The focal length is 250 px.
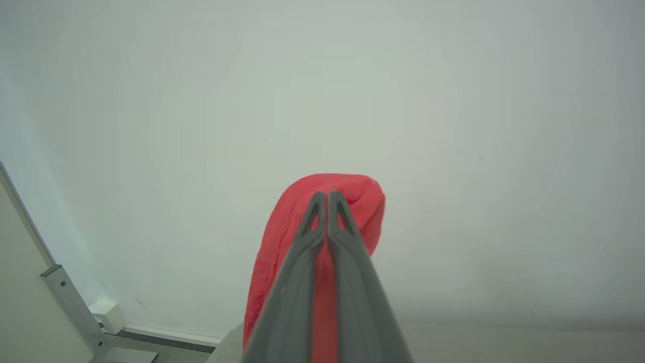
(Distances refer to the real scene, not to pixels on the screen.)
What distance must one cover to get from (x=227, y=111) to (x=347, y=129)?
23.5cm

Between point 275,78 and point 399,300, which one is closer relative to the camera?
point 275,78

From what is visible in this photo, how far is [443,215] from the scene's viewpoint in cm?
46.8

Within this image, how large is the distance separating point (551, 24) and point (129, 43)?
2.379 feet

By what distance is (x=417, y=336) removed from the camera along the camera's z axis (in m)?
0.393

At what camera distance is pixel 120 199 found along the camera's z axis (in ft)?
1.941

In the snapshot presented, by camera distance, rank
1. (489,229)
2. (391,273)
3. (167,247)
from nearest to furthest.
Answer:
(489,229) < (391,273) < (167,247)

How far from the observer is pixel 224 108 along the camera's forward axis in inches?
18.46

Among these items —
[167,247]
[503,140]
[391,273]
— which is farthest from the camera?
[167,247]

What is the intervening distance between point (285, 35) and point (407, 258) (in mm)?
483

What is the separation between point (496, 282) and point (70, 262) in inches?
42.84

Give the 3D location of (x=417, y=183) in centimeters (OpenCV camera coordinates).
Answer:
(17.6, -1.8, 45.6)

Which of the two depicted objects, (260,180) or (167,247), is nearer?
(260,180)

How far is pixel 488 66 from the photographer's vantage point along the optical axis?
0.374 m

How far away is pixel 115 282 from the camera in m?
0.712

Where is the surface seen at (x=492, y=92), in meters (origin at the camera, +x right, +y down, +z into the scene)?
(0.271, -0.162, 0.385)

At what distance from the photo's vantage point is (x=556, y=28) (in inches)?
13.39

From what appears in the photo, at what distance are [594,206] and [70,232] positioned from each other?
122.7cm

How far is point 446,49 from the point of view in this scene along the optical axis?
37.6cm

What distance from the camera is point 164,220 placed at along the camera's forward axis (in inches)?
23.23

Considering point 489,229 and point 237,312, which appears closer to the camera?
point 489,229

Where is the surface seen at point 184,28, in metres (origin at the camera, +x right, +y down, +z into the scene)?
(-0.253, -0.298, 0.431)

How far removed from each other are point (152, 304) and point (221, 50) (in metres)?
0.735
